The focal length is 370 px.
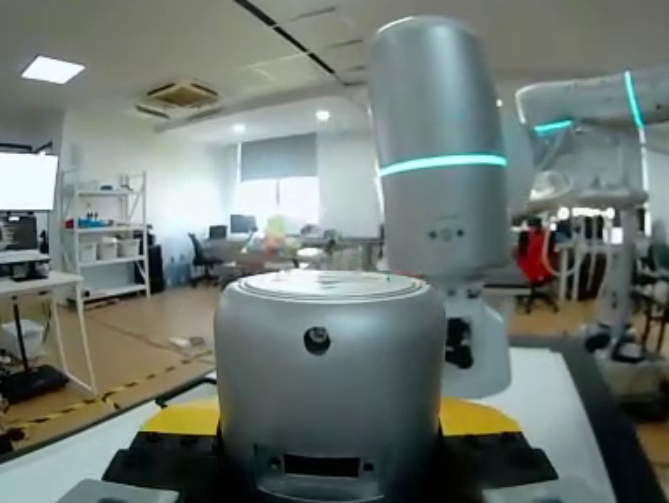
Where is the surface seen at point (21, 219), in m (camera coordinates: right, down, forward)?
(-1.938, -0.183, 1.680)

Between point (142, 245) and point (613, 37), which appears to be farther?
point (142, 245)

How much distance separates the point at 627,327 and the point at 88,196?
5.701 m

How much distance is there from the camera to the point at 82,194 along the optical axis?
3.934m

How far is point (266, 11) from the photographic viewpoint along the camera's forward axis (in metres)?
2.363

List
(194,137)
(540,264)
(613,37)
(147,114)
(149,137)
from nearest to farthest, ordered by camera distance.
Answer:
(613,37), (540,264), (147,114), (149,137), (194,137)

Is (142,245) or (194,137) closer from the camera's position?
(142,245)

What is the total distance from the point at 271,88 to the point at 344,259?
2233 millimetres

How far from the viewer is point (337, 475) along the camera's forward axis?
68 mm

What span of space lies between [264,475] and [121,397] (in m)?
2.359

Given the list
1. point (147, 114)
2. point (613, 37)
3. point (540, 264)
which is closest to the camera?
point (613, 37)

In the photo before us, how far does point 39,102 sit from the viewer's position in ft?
10.629

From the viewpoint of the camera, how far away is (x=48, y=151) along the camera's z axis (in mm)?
3864

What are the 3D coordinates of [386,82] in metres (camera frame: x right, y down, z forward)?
(0.036, -0.116, 0.236)

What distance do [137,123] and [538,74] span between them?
528.7 cm

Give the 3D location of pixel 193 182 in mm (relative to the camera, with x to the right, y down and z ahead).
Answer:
(-2248, -1086, 5510)

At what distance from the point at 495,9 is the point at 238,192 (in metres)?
4.533

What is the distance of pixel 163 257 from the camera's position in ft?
16.826

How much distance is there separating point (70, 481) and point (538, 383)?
66.5cm

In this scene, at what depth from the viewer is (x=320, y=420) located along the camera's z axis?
2.64 inches

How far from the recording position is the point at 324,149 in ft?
16.987

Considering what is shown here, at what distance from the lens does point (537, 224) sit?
3.780 m
